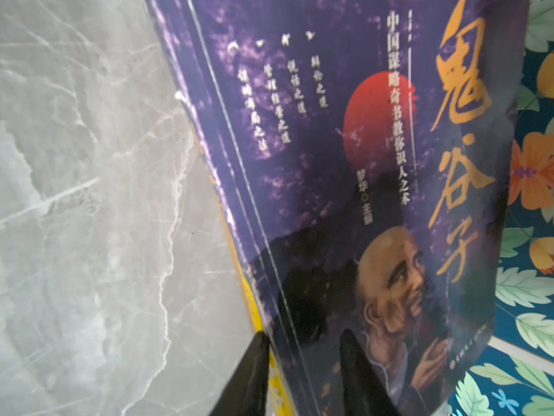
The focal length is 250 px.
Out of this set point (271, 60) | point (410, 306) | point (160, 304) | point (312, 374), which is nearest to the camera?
point (271, 60)

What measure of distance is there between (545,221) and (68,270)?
0.370 metres

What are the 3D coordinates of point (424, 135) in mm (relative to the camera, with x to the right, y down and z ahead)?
(60, -27, 94)

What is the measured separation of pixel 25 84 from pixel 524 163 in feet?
1.181

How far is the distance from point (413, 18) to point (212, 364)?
0.642 ft

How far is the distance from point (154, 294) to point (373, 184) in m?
0.126

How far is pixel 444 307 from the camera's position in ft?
0.412

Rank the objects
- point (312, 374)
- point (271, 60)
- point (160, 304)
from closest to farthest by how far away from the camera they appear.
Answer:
1. point (271, 60)
2. point (312, 374)
3. point (160, 304)

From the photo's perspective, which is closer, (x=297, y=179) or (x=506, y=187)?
(x=297, y=179)

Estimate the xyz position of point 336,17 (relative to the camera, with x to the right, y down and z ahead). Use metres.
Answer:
(0.017, -0.052, 0.069)

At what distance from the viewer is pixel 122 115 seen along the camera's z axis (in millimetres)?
126

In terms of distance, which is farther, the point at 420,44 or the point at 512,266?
the point at 512,266

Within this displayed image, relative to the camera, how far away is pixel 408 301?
0.367 ft

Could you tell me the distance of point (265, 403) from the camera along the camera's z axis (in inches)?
2.53

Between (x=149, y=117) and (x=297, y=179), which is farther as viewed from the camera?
(x=149, y=117)

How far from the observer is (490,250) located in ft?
0.444

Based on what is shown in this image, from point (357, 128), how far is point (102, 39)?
0.122 meters

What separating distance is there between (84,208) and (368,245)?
129mm

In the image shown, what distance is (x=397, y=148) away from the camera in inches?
3.54

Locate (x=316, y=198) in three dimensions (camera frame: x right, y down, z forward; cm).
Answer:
(1.3, -0.3, 8.0)

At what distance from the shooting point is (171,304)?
0.148 m

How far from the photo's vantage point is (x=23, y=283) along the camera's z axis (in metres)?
0.119

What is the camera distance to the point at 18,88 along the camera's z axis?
11.0 cm
